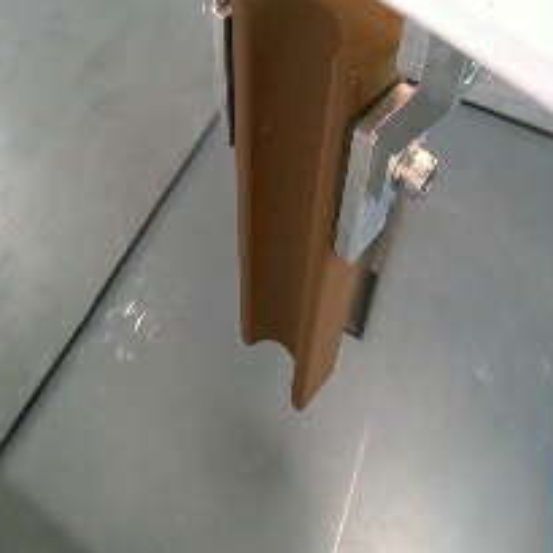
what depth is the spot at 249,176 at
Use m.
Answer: 0.165 metres.
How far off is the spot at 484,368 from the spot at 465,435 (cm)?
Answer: 5.2 centimetres.
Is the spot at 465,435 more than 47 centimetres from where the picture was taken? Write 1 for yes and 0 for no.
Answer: 0
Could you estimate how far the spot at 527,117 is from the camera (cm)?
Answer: 48.7 centimetres.
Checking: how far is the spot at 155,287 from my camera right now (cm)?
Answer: 39.5 centimetres.
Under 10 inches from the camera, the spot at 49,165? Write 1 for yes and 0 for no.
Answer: 0
